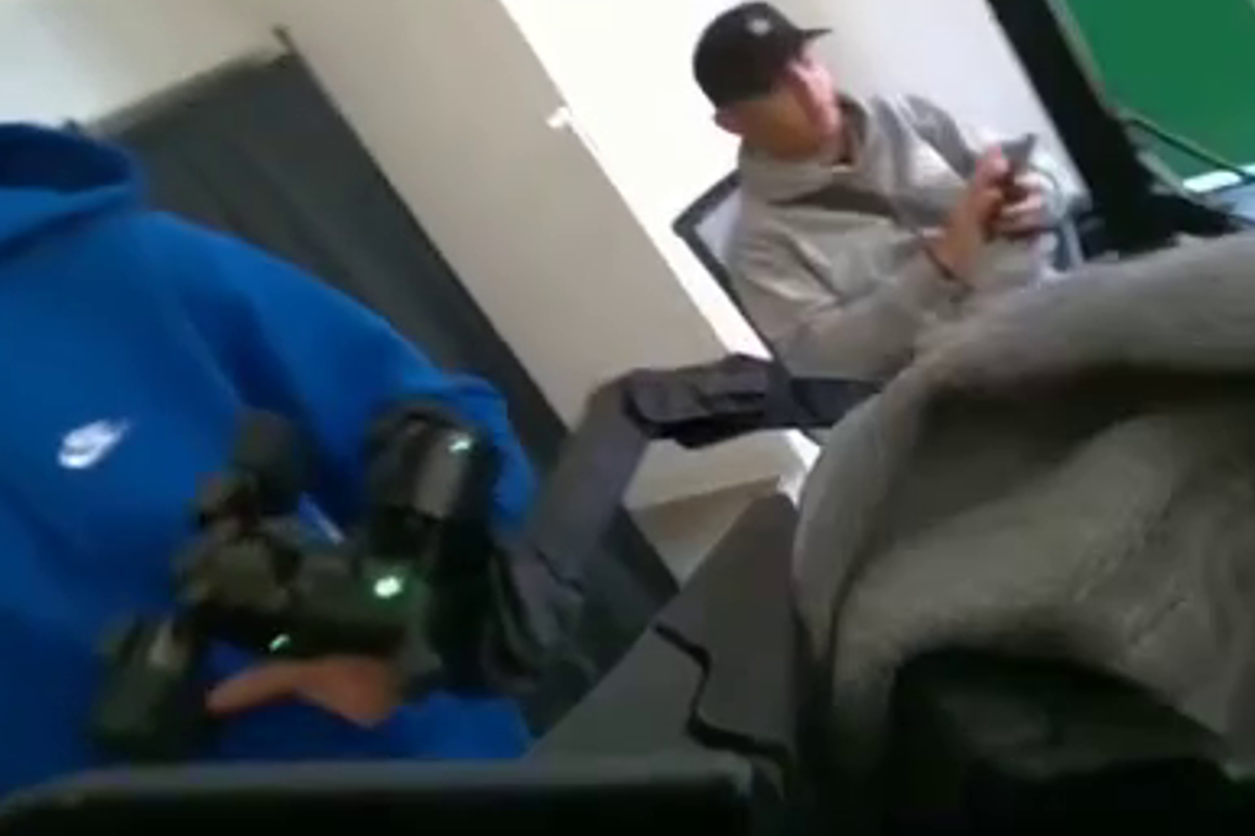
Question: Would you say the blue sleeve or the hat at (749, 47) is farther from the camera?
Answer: the hat

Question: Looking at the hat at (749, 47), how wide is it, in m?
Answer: around 0.17 meters

